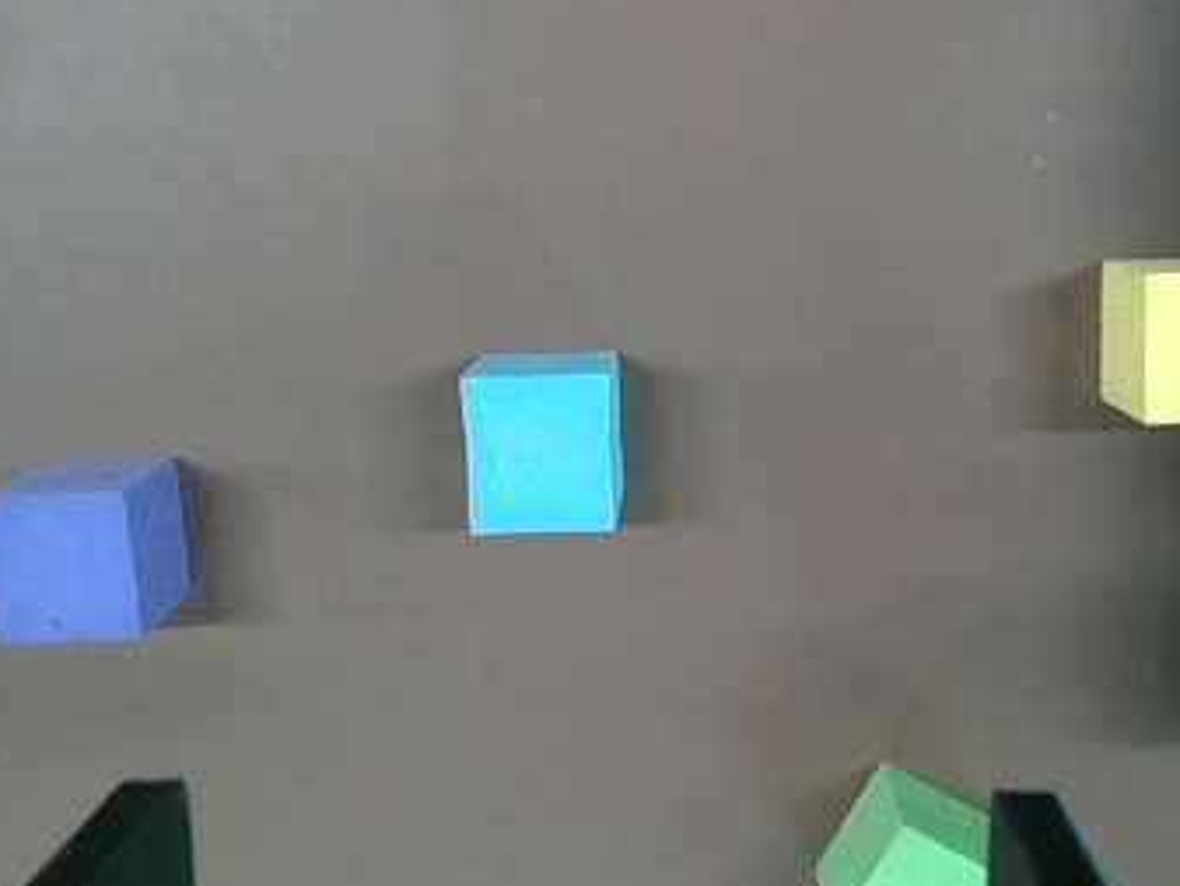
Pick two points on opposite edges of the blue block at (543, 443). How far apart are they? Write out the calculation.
Physical size ≈ 6.0 cm
Edge pixels: (468, 445), (622, 441)
Size in pixels = √((622 - 468)² + (445 - 441)²) = 154 px
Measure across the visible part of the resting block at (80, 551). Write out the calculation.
Physical size ≈ 7.3 cm
Edge pixels: (74, 463), (87, 638)
Size in pixels = √((87 - 74)² + (638 - 463)²) = 175 px
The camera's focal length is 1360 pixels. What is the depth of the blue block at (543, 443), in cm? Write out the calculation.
Distance from the camera = focal length · physical size / size in pixels = 1360 · 6.0 / 154 = 53.0 cm
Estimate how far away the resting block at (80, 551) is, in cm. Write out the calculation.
Distance from the camera = focal length · physical size / size in pixels = 1360 · 7.3 / 175 = 56.7 cm
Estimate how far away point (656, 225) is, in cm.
57.4
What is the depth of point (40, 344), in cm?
58.1
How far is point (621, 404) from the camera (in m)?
0.583
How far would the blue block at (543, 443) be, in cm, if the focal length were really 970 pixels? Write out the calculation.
Distance from the camera = focal length · physical size / size in pixels = 970 · 6.0 / 154 = 37.8 cm
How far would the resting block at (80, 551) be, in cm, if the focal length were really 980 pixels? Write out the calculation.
Distance from the camera = focal length · physical size / size in pixels = 980 · 7.3 / 175 = 40.9 cm
